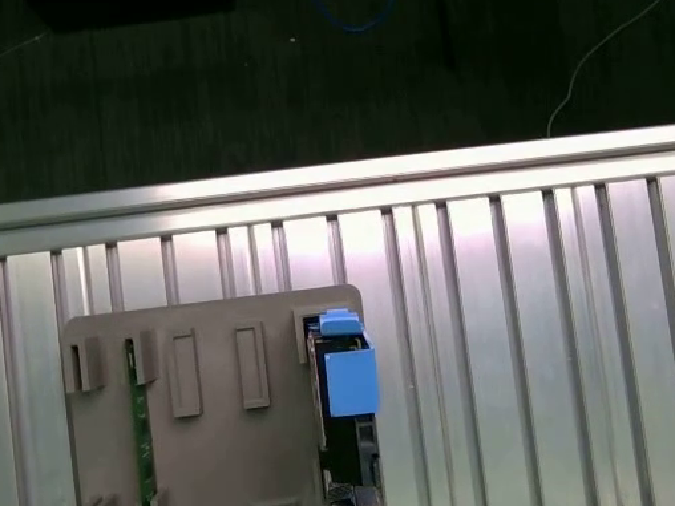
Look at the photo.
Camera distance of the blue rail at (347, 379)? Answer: 21.6 centimeters
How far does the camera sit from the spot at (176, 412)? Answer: 34.0 centimeters
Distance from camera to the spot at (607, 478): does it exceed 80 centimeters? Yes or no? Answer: no
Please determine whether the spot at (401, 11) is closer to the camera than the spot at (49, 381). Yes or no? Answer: no
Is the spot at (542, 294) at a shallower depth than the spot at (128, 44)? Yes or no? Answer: yes
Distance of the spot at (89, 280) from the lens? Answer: 36.5 centimeters
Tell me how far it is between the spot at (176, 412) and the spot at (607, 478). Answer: 30.9 centimeters
